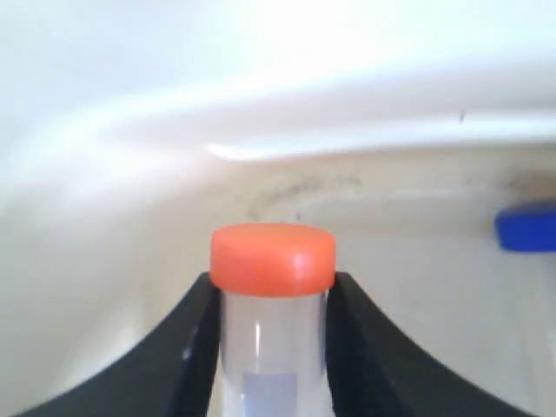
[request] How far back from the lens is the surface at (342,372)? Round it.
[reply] 7 centimeters
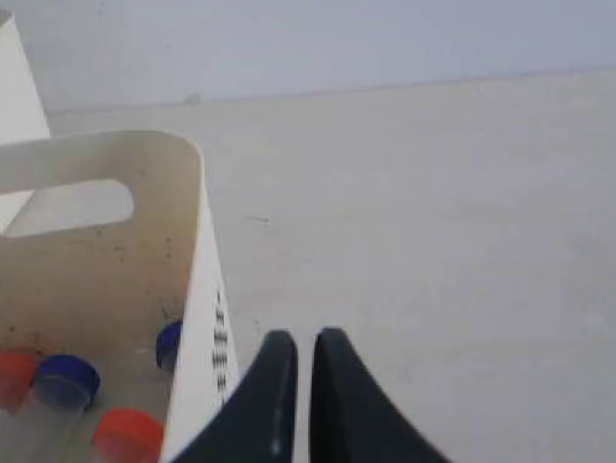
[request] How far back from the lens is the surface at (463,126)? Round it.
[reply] 56 centimeters
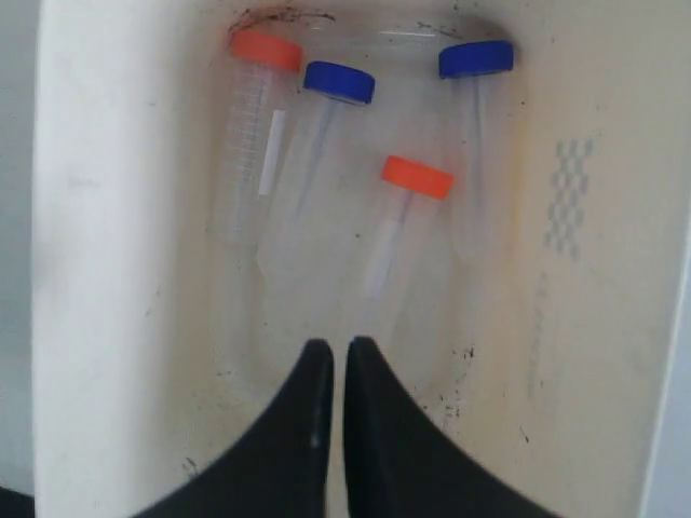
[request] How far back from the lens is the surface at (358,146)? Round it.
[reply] 28 centimeters
